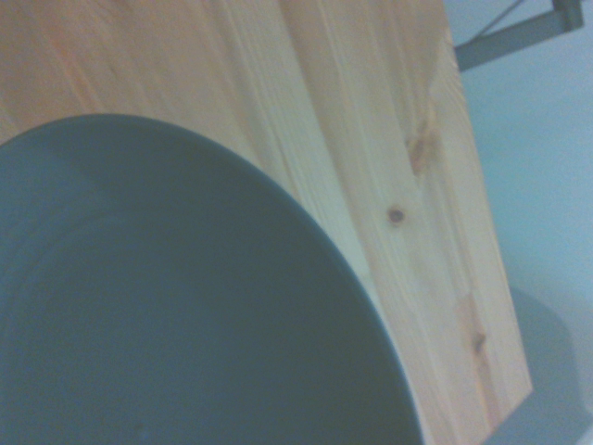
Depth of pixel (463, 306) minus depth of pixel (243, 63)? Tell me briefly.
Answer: From the camera, pixel (463, 306) is more distant than pixel (243, 63) by 15.6cm.
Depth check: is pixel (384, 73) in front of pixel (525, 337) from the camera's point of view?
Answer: Yes
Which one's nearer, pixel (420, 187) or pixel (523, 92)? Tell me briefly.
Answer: In the comparison between pixel (420, 187) and pixel (523, 92), the closer to the camera is pixel (420, 187).
